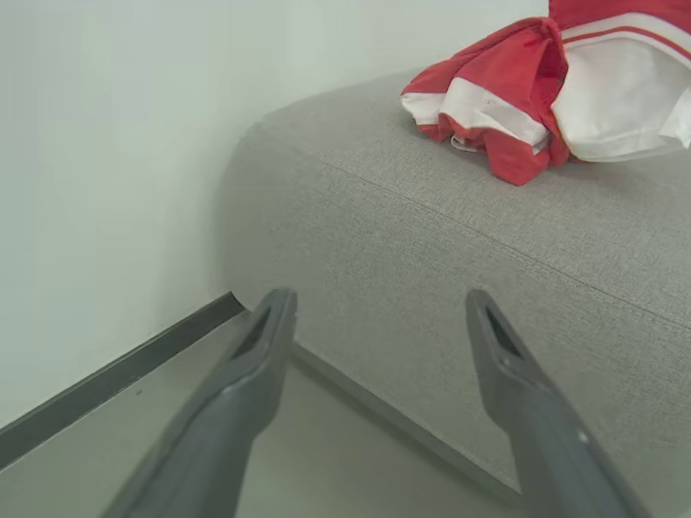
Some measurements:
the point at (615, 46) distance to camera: 31.4 centimeters
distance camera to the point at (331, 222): 40.0 centimeters
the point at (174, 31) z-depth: 43.0 centimeters
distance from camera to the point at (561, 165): 38.3 centimeters
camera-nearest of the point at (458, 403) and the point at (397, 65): The point at (458, 403)
